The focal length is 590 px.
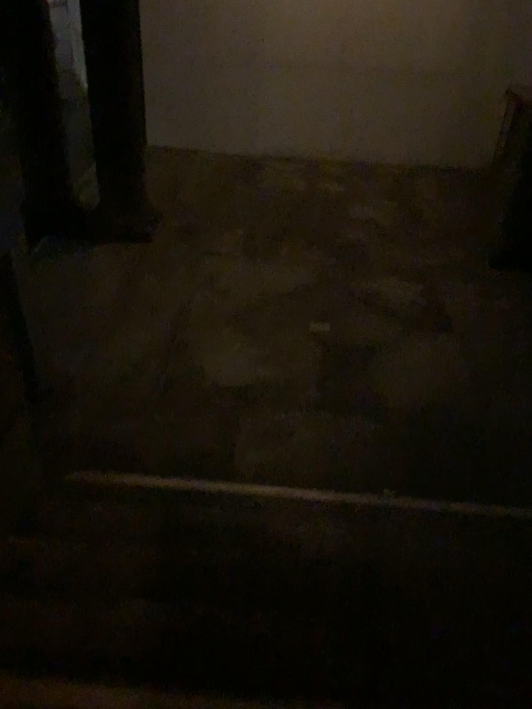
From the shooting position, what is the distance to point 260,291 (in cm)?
447

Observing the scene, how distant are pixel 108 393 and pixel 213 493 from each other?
1.18m

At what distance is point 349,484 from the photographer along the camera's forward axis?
2.74m

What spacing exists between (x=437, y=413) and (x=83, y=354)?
2184mm

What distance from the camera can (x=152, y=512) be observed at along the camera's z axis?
2260mm

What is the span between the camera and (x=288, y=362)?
3717 millimetres

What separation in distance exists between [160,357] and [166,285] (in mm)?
939

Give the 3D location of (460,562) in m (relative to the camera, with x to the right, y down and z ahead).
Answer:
(0.68, 0.75, 2.05)

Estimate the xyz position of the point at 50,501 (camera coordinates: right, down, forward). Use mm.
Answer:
(-861, 619, 2346)

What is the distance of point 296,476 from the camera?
281 centimetres

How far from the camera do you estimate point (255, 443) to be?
309cm

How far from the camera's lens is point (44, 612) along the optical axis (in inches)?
64.3

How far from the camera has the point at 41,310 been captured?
398 cm

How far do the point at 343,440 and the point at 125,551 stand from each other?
1473mm

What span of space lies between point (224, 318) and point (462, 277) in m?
2.07

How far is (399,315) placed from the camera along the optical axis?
13.9 ft

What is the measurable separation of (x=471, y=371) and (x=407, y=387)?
48cm

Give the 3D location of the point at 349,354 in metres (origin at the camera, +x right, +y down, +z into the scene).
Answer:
(0.55, 0.05, 3.82)
